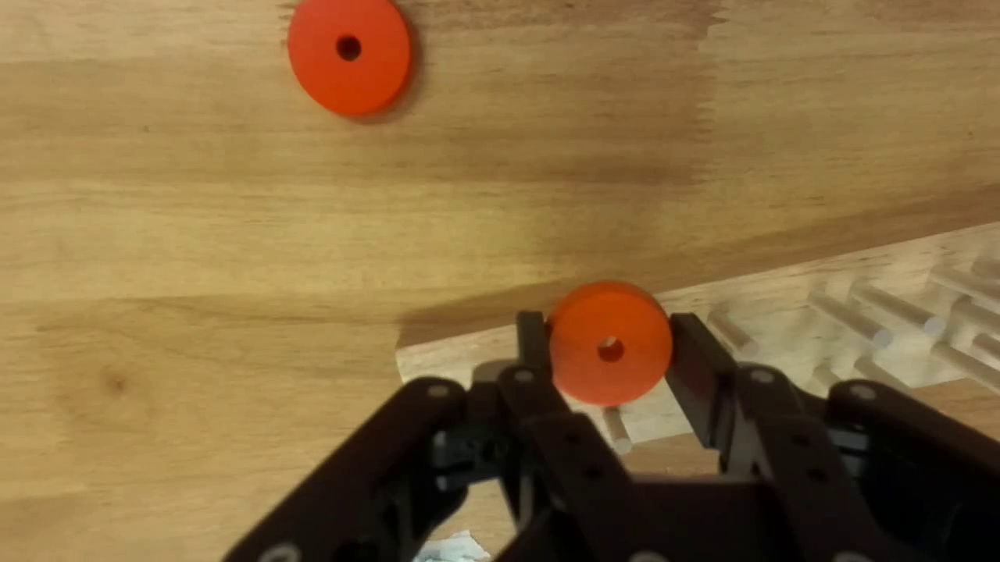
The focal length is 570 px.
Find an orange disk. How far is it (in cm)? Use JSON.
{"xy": [590, 371], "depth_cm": 16.0}
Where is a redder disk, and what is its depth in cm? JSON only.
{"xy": [351, 81], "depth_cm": 16.7}
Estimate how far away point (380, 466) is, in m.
0.096
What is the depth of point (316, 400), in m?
0.207
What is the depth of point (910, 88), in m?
0.180
